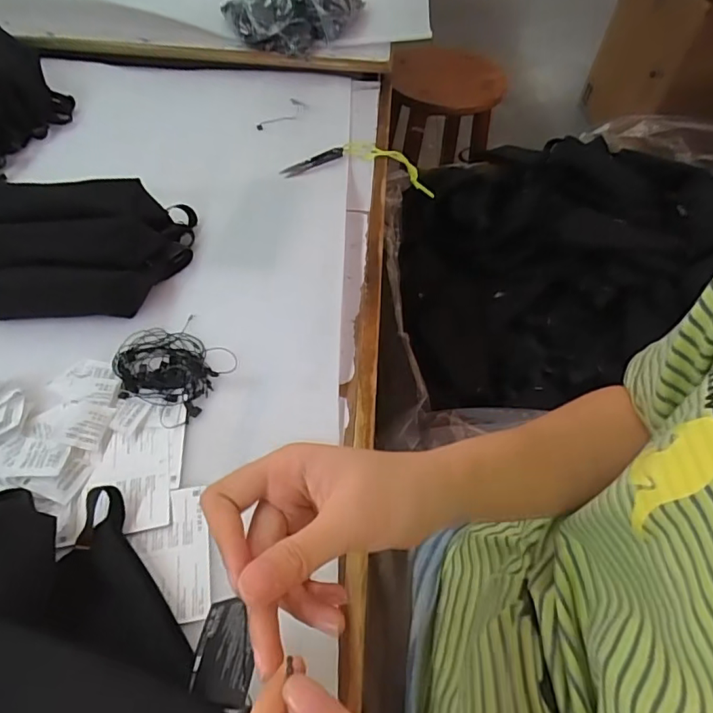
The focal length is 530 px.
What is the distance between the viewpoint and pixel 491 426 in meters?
0.670

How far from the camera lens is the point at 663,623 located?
252 mm

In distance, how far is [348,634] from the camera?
38.6 centimetres

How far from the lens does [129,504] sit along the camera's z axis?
41.6 centimetres

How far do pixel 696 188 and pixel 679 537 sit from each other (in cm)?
93.5

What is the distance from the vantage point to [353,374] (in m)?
0.517

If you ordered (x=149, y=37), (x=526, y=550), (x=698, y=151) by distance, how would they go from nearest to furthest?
(x=526, y=550)
(x=149, y=37)
(x=698, y=151)

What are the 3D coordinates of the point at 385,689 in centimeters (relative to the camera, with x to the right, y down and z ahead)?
(2.2, 26.6, 43.5)

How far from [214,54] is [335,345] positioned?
22.64 inches

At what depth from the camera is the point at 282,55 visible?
0.808 m

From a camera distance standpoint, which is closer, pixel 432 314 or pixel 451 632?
pixel 451 632

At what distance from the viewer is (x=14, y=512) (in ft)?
1.157

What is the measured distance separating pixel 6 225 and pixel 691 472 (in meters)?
0.592

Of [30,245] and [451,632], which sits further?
[30,245]

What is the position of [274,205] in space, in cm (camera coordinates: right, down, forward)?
(-10.3, -19.0, 64.8)

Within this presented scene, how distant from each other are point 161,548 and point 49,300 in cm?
28.4

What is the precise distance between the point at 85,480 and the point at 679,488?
1.349 ft

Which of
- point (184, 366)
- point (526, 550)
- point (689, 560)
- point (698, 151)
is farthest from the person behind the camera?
point (698, 151)

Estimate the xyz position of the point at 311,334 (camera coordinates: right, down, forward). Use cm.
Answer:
(-4.8, -2.3, 54.5)

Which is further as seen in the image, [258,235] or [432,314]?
[432,314]

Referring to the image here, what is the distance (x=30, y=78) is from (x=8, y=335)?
42.7 centimetres

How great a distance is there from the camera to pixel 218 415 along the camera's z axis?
1.544 feet

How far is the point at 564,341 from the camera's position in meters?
0.897
